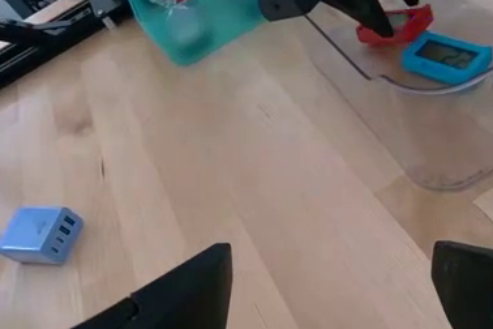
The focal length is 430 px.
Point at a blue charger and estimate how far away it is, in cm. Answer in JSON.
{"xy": [37, 239], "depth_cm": 35.4}
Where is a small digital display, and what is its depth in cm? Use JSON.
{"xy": [444, 54], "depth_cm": 34.4}
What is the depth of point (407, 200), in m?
0.30
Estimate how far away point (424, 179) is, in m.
0.30
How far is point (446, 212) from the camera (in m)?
0.28
